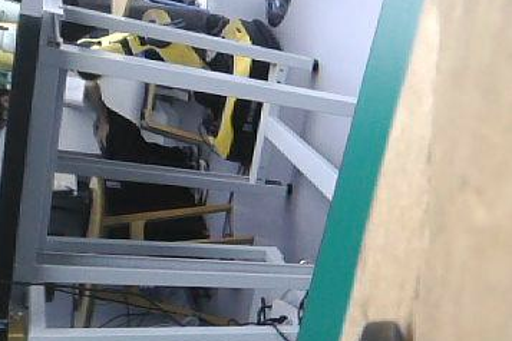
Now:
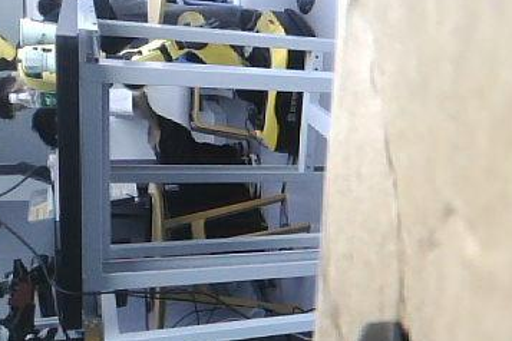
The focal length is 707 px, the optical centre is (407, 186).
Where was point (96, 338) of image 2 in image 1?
[20, 331]
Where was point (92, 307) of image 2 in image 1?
[19, 298]
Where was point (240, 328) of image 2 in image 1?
[173, 335]
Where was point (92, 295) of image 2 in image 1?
[21, 285]
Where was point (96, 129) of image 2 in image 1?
[48, 114]
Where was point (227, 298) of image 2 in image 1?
[160, 304]
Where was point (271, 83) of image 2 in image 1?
[232, 90]
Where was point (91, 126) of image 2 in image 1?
[43, 111]
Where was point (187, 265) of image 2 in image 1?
[125, 265]
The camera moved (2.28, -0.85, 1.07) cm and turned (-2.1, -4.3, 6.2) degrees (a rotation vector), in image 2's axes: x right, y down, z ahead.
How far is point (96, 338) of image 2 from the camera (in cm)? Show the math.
Same point in image 1: (20, 331)
Lens distortion: too large to triangulate
Depth ≈ 198.9 cm
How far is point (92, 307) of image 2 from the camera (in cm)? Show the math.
Same point in image 1: (19, 298)
Lens distortion: small
Without the rotation = (19, 298) rotated by (2.1, 4.3, -6.2) degrees = (100, 305)
Disparity in x = 100 - 92 = 8 px, too small to triangulate
Depth ≈ 204.6 cm
